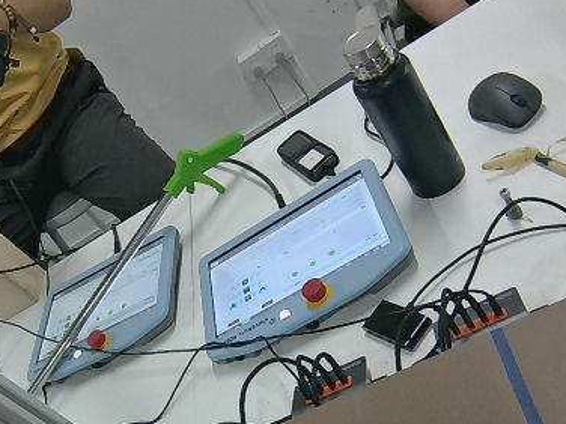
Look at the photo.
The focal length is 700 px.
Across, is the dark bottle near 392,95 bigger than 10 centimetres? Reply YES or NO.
NO

